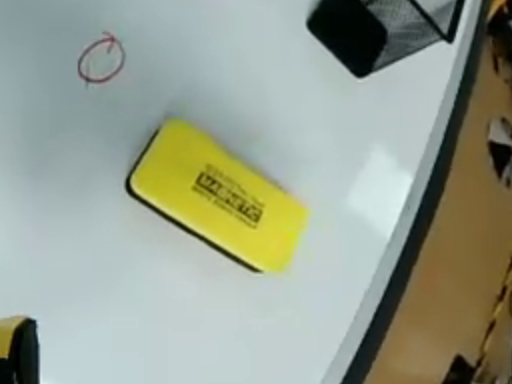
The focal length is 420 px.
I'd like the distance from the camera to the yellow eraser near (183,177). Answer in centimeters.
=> approx. 23.1 centimeters
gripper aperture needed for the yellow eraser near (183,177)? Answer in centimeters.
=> approx. 5.0 centimeters
